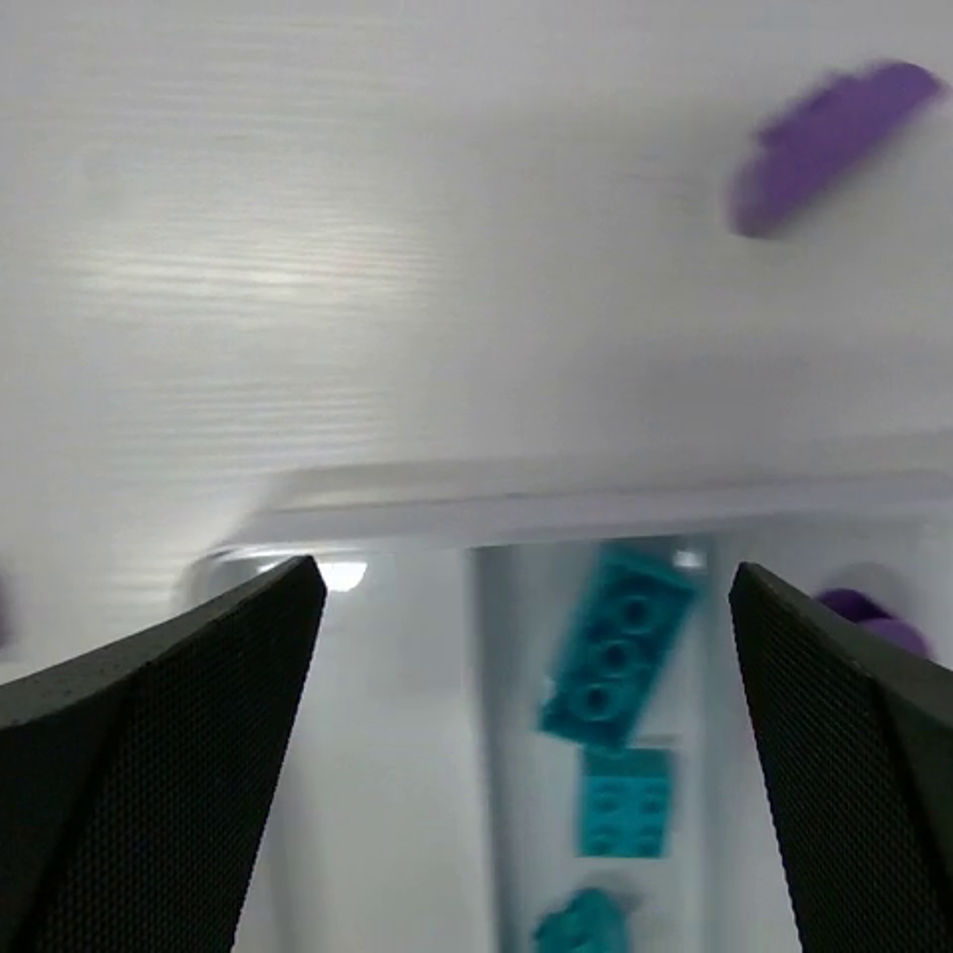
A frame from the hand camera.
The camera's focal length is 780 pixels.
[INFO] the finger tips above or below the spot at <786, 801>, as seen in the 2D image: above
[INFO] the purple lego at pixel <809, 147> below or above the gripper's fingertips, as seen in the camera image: above
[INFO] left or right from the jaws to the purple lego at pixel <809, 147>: right
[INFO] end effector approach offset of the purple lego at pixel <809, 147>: 5.1 inches
